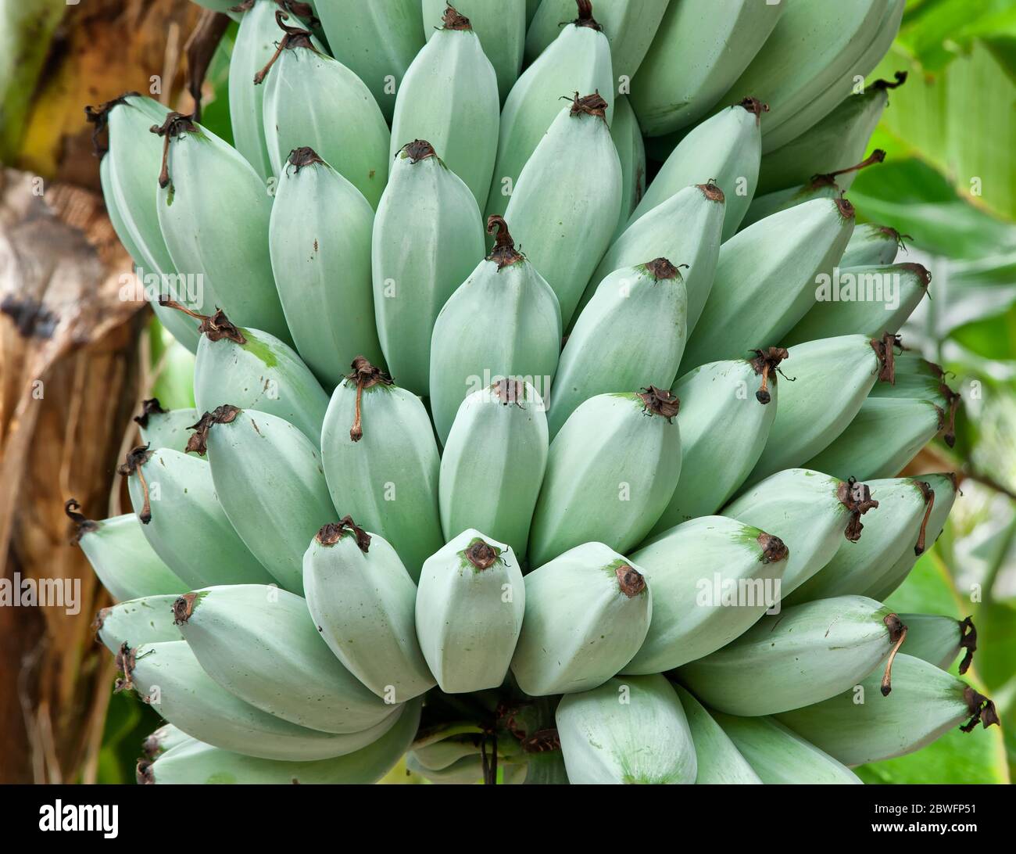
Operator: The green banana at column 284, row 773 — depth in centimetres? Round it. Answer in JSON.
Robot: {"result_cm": 57}
